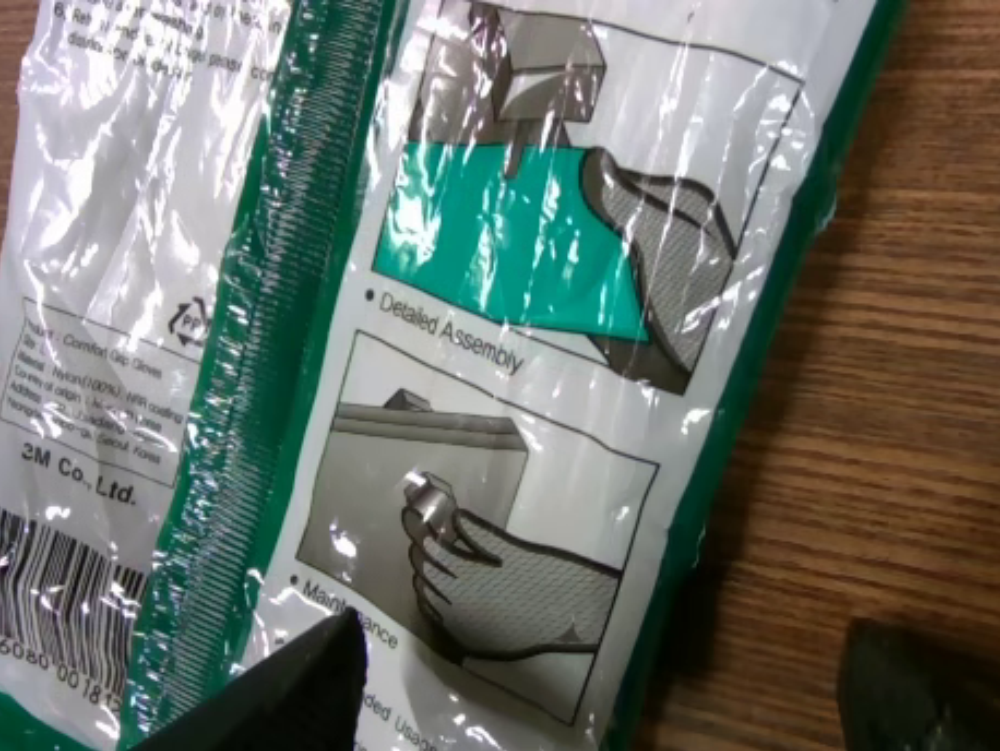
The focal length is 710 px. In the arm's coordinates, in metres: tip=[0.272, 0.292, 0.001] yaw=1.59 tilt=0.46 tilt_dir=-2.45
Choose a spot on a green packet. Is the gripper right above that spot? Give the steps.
Green packet: at (514, 182)
Spot straight below the gripper: (601, 651)
Error right in the image: about -0.012 m
Error up in the image: about 0.061 m
Image right, in the arm's axes = (cos(yaw), sin(yaw)) = (cos(1.59), sin(1.59)) = (-0.019, 1.000)
Image up, in the arm's axes = (-sin(yaw), cos(yaw)) = (-1.000, -0.019)
Move = error right * image right + error up * image up = -0.012 * (-0.019, 1.000) + 0.061 * (-1.000, -0.019) = (-0.061, -0.013) m
Goal = tip + move = (0.272, 0.292) + (-0.061, -0.013) = (0.211, 0.279) m
Length of the move = sqrt((-0.061)^2 + (-0.013)^2) = 0.062 m
Lined up (within 0.02 m)? 0.062 >= 0.02, so no
